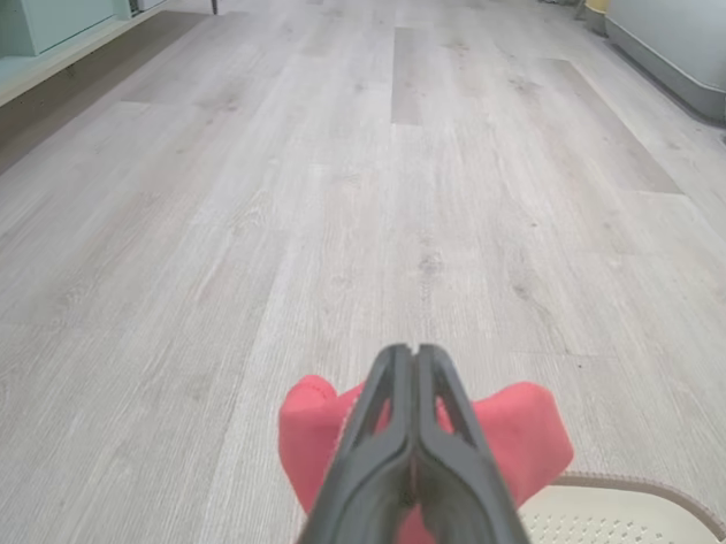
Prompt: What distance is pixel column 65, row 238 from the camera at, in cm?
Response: Its depth is about 107.4 cm.

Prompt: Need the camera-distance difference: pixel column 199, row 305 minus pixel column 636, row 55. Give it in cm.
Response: Depth difference is -139.0 cm.

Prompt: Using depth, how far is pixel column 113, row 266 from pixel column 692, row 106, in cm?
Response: That's roughly 195.2 cm.

